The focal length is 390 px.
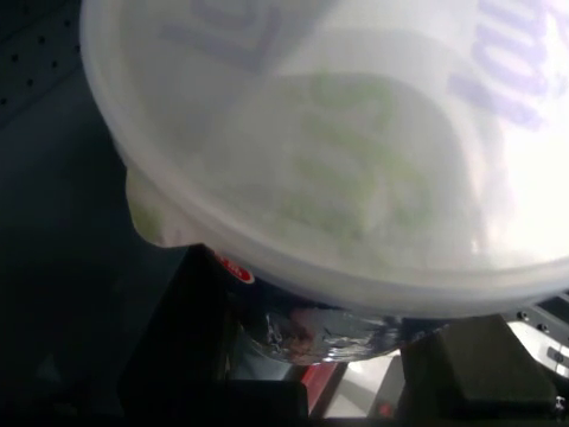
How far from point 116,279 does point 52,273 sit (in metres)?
0.041

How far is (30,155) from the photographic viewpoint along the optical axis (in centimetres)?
28.4

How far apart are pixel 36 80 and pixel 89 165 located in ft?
0.270

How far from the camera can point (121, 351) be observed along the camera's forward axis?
0.242 m

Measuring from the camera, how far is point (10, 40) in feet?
0.879

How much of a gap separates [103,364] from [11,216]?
12.2 cm

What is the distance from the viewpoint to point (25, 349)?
0.233m

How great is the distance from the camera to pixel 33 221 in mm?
265

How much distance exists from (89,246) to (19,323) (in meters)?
0.062

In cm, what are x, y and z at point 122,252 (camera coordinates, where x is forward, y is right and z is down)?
(26.6, -11.2, 2.7)

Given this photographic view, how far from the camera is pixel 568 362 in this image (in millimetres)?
430

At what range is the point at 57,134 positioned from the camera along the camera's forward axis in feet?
0.966

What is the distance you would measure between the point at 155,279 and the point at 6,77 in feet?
0.601

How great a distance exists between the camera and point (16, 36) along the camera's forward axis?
10.65 inches

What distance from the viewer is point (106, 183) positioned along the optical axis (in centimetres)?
28.5

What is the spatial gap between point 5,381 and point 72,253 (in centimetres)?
8.4

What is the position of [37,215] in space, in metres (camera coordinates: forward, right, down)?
(0.267, -0.172, 0.001)

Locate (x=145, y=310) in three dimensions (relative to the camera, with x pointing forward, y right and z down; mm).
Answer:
(255, -92, 64)
